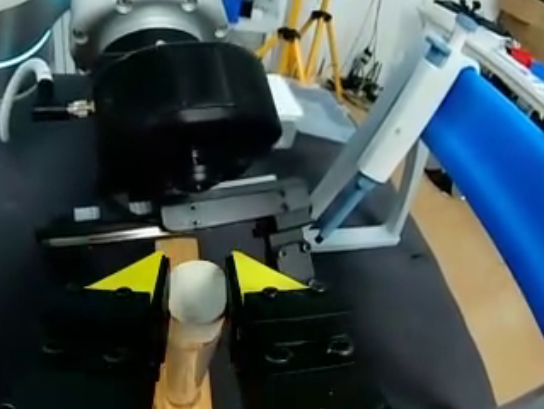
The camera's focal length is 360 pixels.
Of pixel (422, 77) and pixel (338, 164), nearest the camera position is pixel (422, 77).
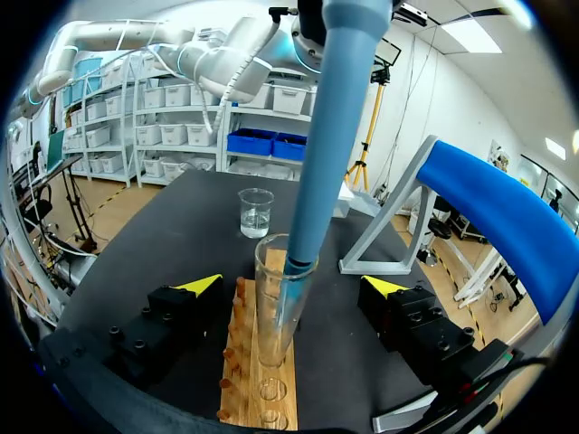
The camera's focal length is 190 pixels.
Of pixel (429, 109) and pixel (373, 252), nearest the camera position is pixel (373, 252).
